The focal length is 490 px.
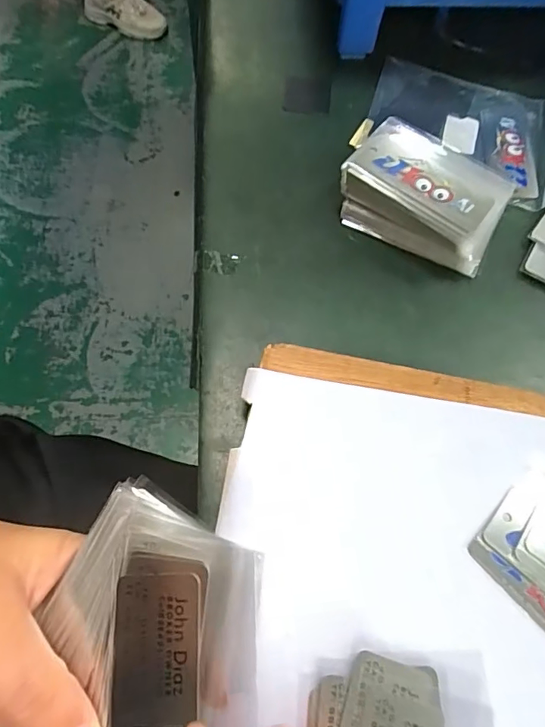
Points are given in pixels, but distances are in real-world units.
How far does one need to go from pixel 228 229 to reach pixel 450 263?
11.7 cm

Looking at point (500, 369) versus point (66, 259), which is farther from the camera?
point (66, 259)

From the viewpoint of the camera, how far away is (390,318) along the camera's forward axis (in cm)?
24.1

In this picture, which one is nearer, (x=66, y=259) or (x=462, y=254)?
(x=462, y=254)

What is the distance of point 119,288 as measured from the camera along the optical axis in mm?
1075

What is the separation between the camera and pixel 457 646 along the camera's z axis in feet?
0.580

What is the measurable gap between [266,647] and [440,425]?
0.111 m

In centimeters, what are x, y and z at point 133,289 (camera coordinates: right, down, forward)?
(-30.7, -16.3, 107.9)

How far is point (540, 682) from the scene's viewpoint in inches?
6.87

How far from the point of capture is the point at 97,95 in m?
1.327

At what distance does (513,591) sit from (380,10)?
0.320m

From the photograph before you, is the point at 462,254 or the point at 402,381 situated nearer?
the point at 402,381

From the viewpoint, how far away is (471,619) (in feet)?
0.593

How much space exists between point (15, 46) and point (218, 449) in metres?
1.637

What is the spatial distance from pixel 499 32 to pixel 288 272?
8.93 inches

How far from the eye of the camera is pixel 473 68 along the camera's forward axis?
0.341 meters

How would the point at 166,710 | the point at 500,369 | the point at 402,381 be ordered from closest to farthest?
the point at 166,710 → the point at 402,381 → the point at 500,369

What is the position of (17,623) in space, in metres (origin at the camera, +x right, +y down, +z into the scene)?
(-0.077, 0.079, 0.148)

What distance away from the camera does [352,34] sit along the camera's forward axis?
0.305 meters

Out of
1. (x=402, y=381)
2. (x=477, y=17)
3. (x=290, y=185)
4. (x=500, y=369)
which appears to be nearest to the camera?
(x=402, y=381)

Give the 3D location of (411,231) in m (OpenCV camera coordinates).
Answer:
(0.071, -0.068, 0.250)

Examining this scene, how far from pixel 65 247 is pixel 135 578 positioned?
1119 millimetres

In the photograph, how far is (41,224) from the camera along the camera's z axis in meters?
1.138
